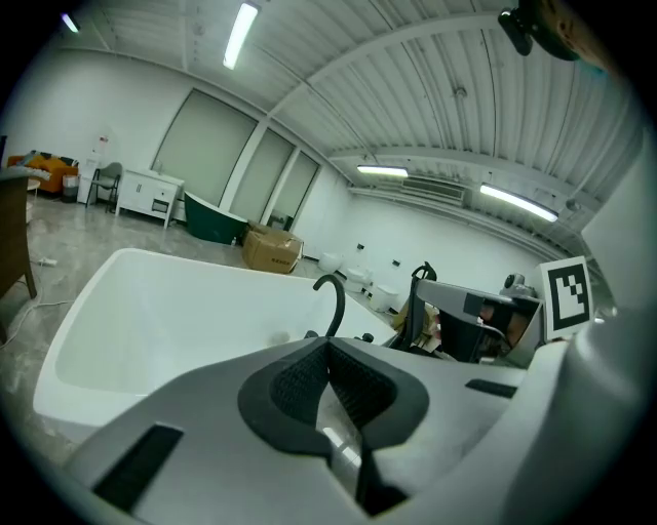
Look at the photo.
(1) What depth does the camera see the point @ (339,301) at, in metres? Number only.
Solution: 0.40
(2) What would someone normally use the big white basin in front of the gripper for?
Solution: It's a bathtub, normally used for bathing.
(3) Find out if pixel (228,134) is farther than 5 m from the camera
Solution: nope
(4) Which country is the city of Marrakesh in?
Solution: Morocco
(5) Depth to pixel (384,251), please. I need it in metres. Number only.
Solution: 3.95
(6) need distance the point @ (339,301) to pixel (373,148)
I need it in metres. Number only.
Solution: 3.43
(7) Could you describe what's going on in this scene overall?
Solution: This is a wide, fisheye view of a large white room with a shiny floor and a ribbed ceiling lit by long strip lights. A big white bathtub sits close to the camera, with a dark green tub, a cardboard box, a white cabinet and some chairs further back. Part of a grey gripper fills the bottom of the view.
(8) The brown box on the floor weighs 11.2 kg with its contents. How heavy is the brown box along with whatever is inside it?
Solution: 11.2 kg
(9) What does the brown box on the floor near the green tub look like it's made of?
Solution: It looks like it's made of cardboard.
